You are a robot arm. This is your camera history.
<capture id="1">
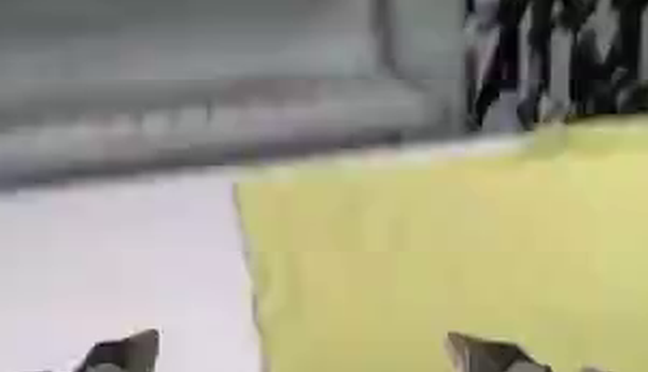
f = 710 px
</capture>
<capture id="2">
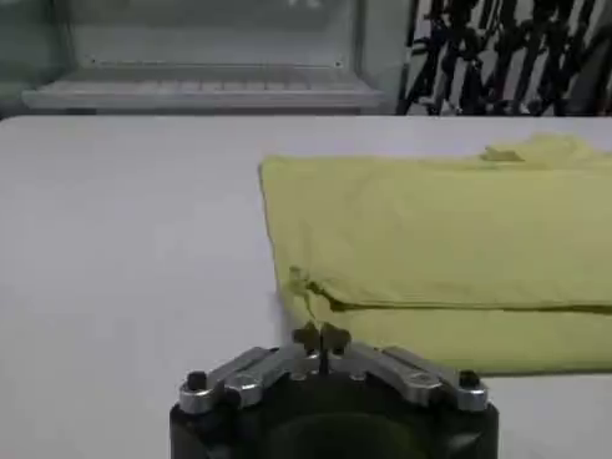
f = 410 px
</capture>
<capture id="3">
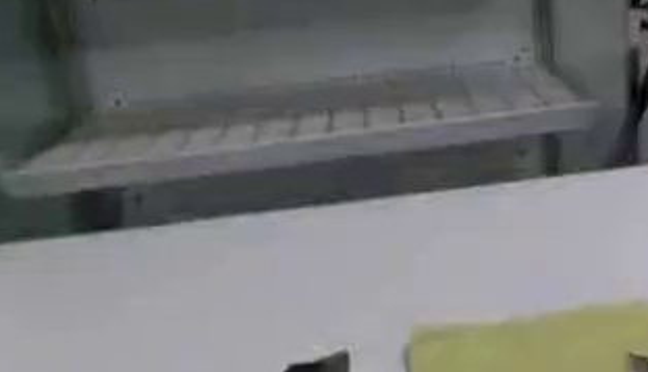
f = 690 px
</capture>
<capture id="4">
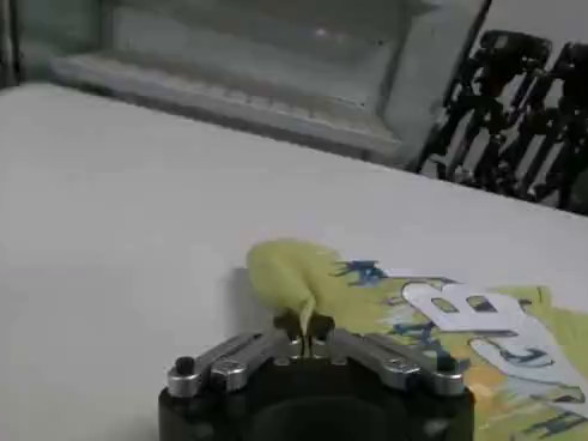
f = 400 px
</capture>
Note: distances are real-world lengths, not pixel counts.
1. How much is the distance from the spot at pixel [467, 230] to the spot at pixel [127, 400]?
41.5 centimetres
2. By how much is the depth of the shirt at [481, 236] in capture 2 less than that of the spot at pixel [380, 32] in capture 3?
101.0 centimetres
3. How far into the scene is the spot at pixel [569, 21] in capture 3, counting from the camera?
112.7 centimetres
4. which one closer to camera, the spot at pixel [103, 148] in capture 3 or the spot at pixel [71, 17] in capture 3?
The spot at pixel [103, 148] in capture 3
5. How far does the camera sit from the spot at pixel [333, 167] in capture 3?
141.0 centimetres
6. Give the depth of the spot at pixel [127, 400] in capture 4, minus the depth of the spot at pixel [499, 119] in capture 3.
-83.2 centimetres
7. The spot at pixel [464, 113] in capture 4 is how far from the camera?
122.8 centimetres
